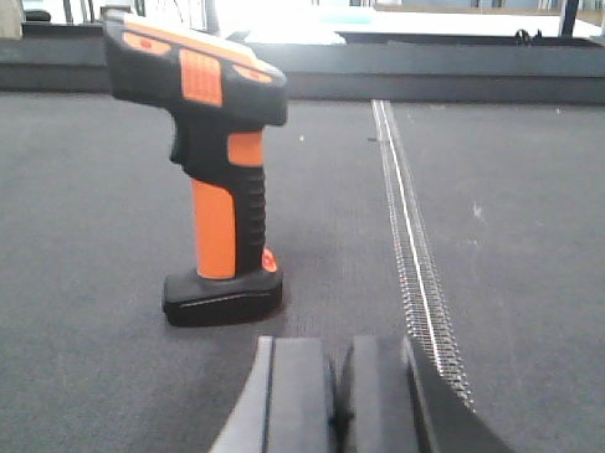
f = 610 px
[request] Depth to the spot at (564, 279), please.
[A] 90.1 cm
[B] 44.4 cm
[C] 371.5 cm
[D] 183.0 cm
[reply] [B]
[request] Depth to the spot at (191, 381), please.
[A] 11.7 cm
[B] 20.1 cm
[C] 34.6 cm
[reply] [C]
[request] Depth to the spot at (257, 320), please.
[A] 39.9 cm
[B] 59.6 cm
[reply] [A]
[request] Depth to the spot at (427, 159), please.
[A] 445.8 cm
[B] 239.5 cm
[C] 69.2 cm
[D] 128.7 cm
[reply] [C]
